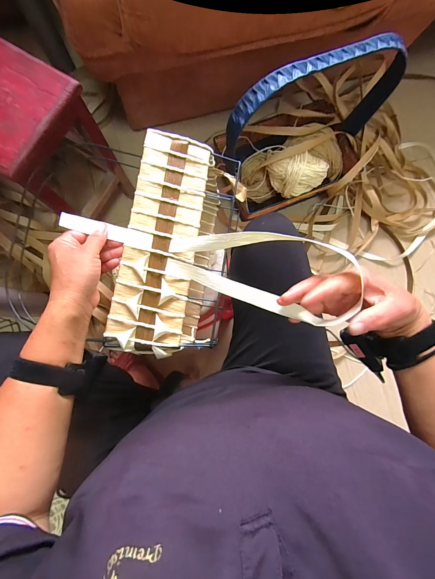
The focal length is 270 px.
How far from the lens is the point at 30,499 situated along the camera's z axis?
0.869ft

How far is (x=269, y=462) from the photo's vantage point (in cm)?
21.5

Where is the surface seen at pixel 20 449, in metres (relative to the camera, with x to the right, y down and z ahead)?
(-0.195, 0.158, 0.266)

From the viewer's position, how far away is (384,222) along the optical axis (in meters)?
0.932

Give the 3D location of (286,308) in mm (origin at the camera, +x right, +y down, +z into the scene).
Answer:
(83, 23, 327)

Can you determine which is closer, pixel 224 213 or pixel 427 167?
pixel 224 213

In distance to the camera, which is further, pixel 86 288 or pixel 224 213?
pixel 224 213

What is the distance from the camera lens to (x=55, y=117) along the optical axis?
1.656 ft

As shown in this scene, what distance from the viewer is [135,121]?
0.898m

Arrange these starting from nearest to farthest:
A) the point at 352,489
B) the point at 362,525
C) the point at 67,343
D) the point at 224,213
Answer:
the point at 362,525 → the point at 352,489 → the point at 67,343 → the point at 224,213

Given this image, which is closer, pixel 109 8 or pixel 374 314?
pixel 374 314

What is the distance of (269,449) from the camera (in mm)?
222

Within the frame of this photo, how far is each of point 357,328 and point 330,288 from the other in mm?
48

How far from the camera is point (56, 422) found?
0.299 meters

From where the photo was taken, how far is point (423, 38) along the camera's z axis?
3.515 feet

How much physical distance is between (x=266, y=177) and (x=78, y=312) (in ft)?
2.398

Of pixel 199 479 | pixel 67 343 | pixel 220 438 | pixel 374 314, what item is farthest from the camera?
pixel 67 343

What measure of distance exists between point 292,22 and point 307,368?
0.701 m

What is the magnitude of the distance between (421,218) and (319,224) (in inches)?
14.74

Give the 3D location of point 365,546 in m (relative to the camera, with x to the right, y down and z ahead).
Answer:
(0.088, 0.154, 0.161)

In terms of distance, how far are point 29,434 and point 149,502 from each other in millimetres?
154

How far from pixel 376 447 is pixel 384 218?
0.908 m

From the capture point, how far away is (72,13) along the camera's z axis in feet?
1.675
